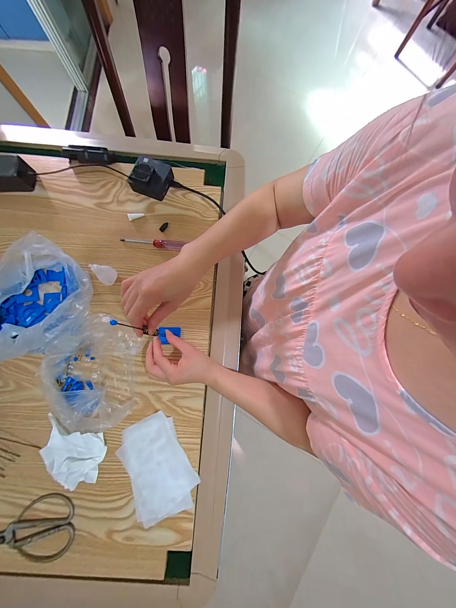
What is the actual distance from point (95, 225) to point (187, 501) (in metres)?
0.58

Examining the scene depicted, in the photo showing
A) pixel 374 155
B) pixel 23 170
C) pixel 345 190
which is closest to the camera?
pixel 374 155

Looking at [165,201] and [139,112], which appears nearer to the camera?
[165,201]

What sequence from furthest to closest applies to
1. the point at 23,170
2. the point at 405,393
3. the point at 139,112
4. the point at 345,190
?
1. the point at 139,112
2. the point at 23,170
3. the point at 345,190
4. the point at 405,393

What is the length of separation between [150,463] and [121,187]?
57.6cm

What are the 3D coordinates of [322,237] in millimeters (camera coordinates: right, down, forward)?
(129, -91, 297)

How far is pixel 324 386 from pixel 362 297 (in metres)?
0.11

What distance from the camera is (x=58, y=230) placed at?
479mm

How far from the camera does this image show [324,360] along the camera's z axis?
0.861ft

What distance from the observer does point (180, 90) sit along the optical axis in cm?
74.2

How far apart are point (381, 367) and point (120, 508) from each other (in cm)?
48.4

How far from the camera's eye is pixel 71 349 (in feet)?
1.33

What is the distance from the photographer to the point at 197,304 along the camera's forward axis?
45.7 cm

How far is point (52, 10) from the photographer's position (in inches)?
46.59

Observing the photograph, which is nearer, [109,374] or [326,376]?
[326,376]

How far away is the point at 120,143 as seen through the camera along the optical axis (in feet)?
1.71

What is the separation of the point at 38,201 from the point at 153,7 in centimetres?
53.5

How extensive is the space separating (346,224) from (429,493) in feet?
0.86

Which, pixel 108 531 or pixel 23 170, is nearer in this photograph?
pixel 108 531

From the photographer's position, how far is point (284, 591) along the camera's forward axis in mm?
1067

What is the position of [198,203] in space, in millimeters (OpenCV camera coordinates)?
(-69, -232, 501)

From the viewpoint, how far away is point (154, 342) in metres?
0.37

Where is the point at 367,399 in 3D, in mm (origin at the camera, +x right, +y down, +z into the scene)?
(139, 95, 217)
